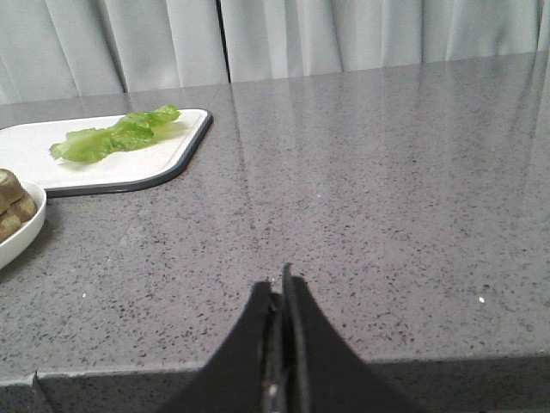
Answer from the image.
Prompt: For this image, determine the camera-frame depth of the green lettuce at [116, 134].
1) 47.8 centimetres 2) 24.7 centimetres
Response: 1

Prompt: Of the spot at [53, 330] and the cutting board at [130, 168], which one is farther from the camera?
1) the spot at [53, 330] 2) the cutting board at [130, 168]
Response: 2

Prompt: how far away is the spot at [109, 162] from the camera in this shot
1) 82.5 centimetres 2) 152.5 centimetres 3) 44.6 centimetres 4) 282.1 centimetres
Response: 3

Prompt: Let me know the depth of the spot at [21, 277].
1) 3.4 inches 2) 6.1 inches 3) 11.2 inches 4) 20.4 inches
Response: 3

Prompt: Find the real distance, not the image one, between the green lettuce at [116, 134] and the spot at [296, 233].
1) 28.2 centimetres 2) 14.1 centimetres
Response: 1

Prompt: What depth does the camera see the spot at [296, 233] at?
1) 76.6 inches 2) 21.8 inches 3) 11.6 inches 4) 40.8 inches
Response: 3

